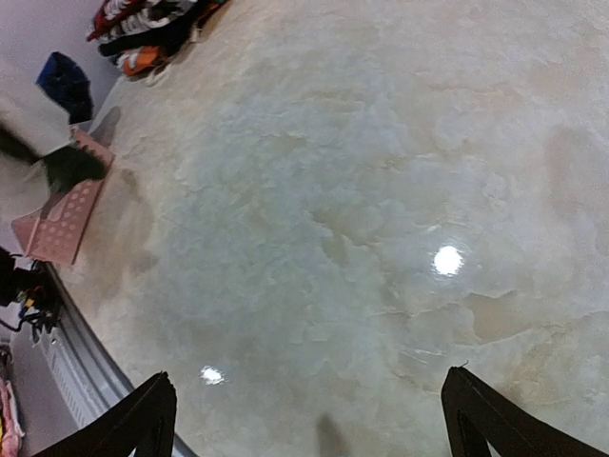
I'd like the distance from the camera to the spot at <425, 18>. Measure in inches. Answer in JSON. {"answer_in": 9.6}
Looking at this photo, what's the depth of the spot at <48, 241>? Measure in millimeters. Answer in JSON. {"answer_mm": 368}
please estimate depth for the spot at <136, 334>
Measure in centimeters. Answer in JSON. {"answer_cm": 28.9}
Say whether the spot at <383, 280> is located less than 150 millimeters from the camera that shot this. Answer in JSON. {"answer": false}
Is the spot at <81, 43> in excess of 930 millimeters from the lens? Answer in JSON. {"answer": false}
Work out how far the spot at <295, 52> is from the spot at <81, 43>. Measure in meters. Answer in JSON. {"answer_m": 0.603}
